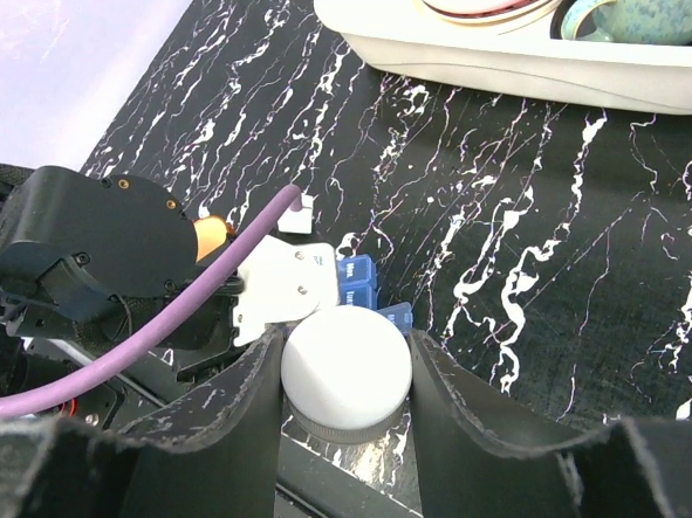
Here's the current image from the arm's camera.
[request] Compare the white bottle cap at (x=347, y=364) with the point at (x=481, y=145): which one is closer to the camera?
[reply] The white bottle cap at (x=347, y=364) is closer.
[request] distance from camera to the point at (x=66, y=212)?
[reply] Roughly 17.8 cm.
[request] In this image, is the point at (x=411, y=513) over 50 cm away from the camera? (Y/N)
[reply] N.
